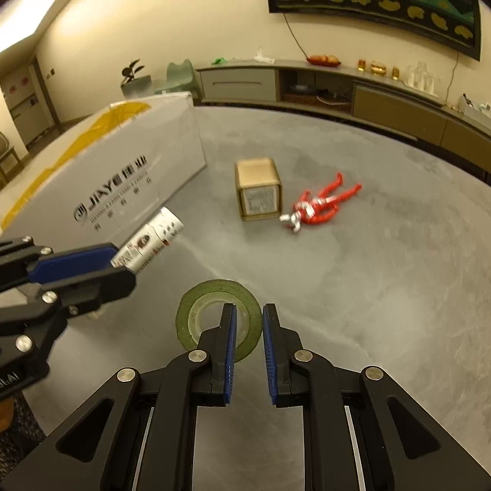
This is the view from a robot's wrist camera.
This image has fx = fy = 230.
Input: If the arm must stay on the far side of the green tape roll from the red toy, which side of the green tape roll should it be on, right or left?
Output: Left.
Input: In a left-right flipped copy of this picture, which side would the red toy be on relative to the green tape roll, left or right?
Output: Left.
